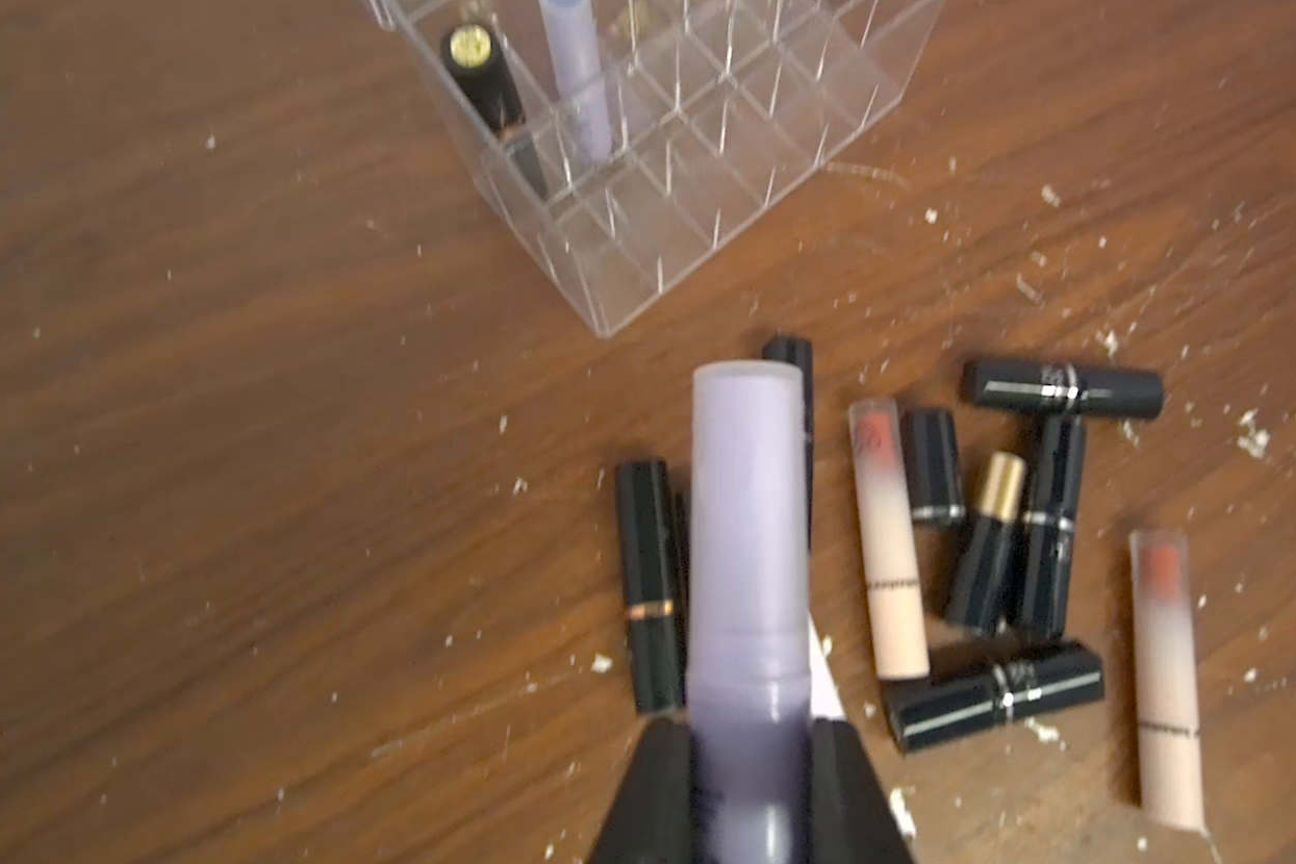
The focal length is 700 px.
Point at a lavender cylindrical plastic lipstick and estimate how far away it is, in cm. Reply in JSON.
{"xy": [751, 518], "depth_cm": 8.4}
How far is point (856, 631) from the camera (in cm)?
25.8
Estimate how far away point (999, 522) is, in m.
0.26
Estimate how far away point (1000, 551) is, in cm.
25.3
